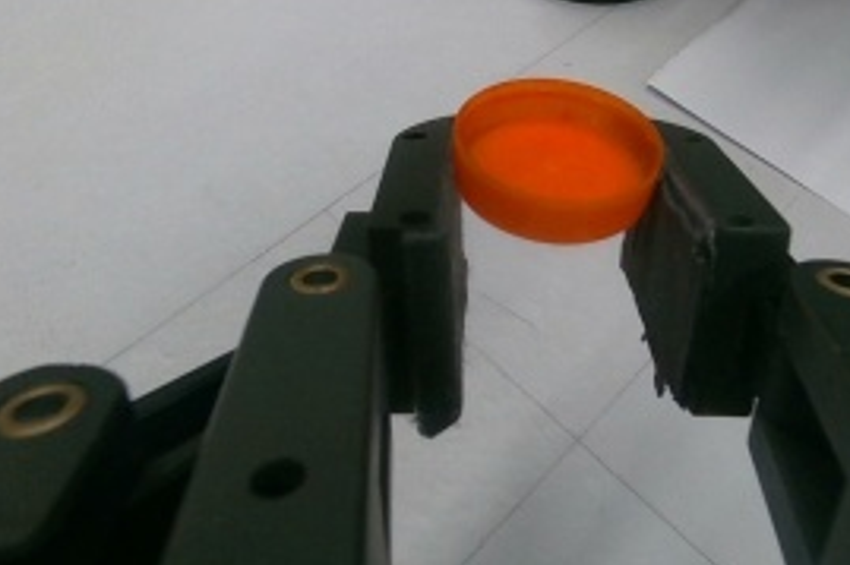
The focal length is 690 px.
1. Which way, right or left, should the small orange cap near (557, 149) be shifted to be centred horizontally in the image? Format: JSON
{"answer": "left"}
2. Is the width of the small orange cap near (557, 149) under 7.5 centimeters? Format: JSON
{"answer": true}
